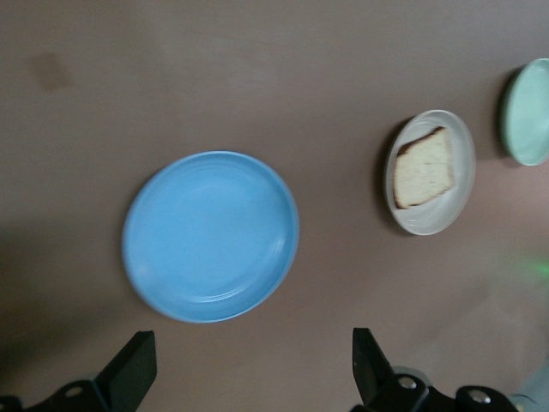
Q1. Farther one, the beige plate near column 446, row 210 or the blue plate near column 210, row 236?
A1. beige plate

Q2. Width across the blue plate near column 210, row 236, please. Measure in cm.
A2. 20.4

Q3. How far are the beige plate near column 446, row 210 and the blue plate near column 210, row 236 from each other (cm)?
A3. 41.1

